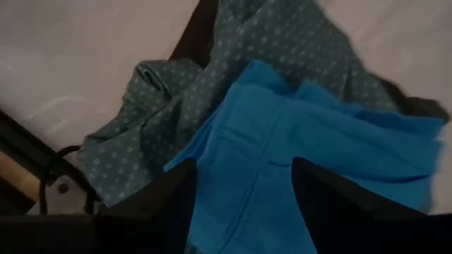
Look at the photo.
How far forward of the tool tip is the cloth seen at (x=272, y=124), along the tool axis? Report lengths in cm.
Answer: 4
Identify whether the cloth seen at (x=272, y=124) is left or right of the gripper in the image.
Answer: right
